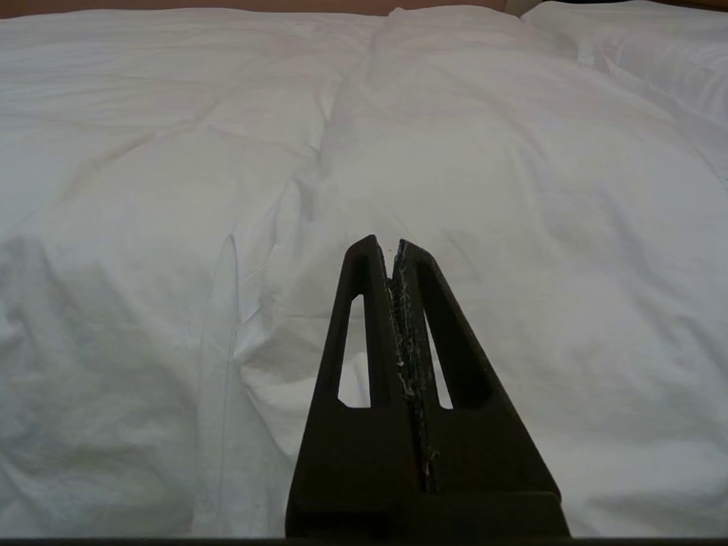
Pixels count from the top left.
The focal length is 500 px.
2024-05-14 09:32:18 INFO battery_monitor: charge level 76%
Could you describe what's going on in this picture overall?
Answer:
A dark gripper with two tapered fingers reaches out over a broad spread of white fabric. The cloth fills most of the view, with creases and soft shadows across it. A narrow brownish strip shows along the top edge.
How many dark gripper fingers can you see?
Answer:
Two fingers
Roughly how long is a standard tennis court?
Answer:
A standard tennis court is about 23.8 metres (78 feet) long.
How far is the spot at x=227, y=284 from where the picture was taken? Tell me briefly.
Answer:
38.0 centimetres.
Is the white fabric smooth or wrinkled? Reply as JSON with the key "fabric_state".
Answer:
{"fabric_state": "wrinkled"}
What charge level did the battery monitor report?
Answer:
76%
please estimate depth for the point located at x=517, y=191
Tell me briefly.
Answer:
The camera is 36.4 centimetres from the point located at x=517, y=191.
